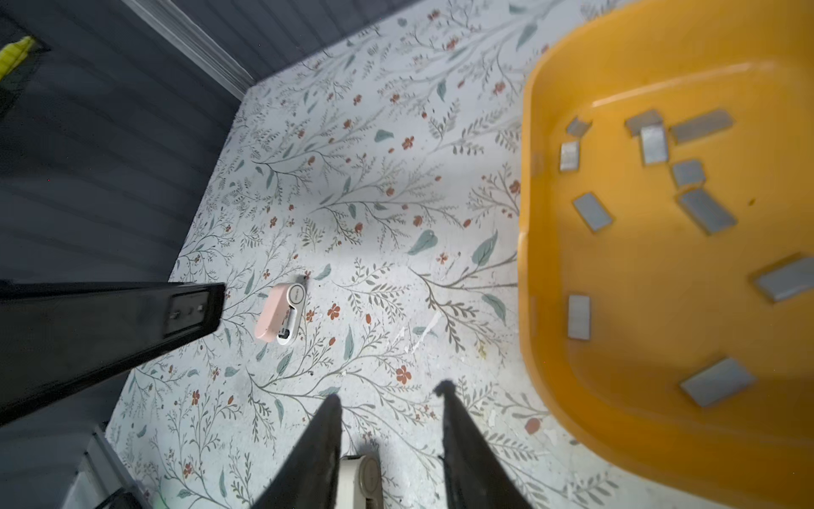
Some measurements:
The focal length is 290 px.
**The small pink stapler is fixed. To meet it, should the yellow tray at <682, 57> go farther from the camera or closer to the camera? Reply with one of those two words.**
farther

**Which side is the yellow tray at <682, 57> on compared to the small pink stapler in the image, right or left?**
right

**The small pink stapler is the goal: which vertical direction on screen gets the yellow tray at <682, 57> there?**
down

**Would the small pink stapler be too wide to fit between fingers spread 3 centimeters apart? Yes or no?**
yes

